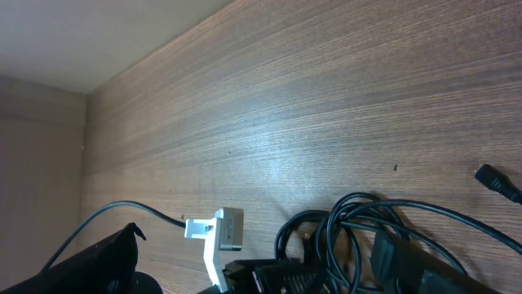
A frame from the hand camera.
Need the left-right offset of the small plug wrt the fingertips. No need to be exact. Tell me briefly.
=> Around 0.20m right.
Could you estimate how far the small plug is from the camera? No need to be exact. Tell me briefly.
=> 0.22m.
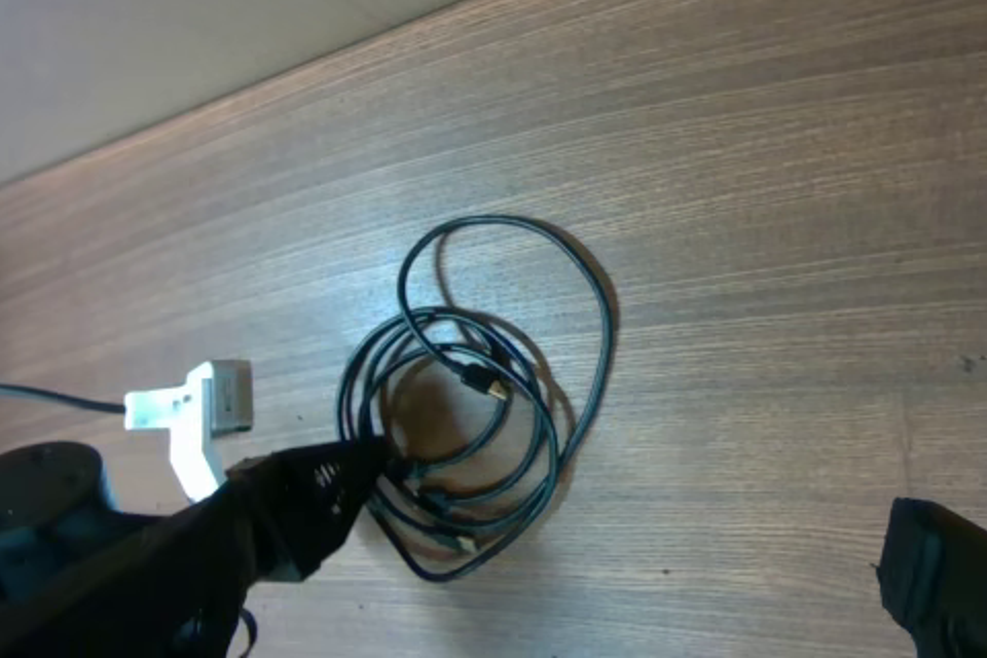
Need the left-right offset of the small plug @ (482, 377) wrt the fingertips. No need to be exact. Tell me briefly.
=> Around 0.06m left.
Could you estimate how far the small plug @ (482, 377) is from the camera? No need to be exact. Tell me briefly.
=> 0.43m.
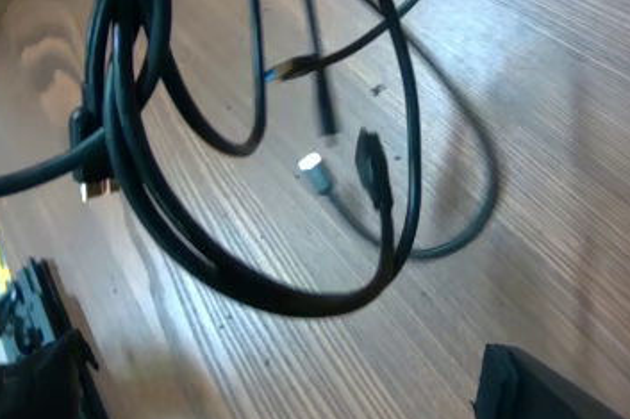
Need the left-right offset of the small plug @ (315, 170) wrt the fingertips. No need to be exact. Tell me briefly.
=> Around 0.02m right.
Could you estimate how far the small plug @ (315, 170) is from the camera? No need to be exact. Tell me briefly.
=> 0.43m.
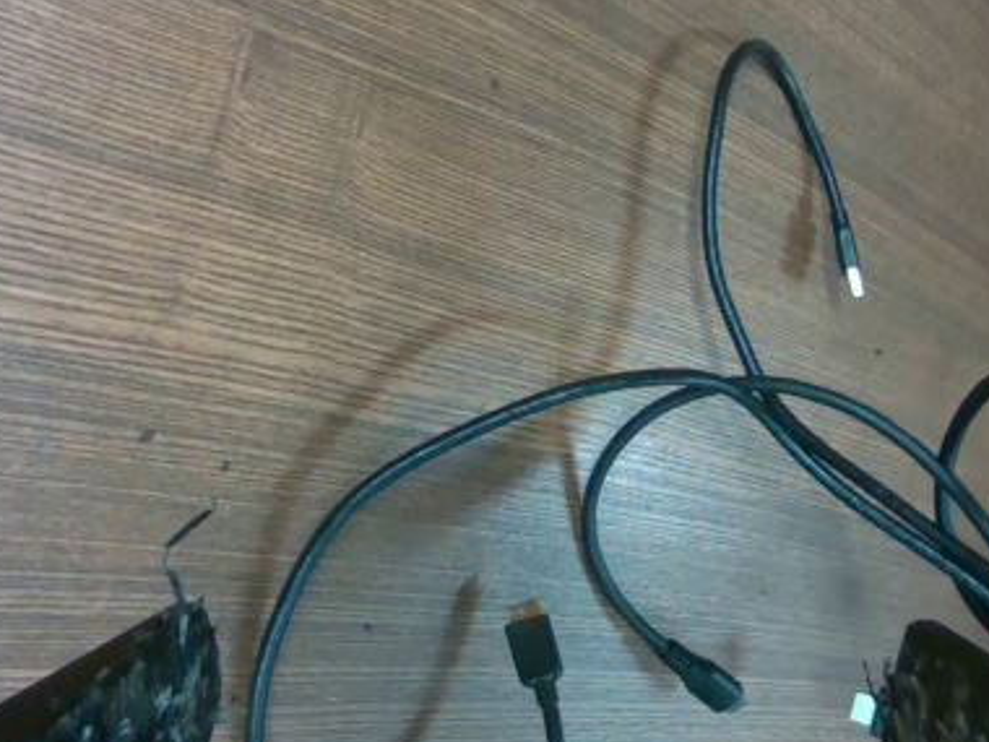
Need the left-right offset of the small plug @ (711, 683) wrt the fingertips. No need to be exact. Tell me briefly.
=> Around 0.06m right.
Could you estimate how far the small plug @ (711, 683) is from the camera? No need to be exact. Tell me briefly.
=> 0.33m.
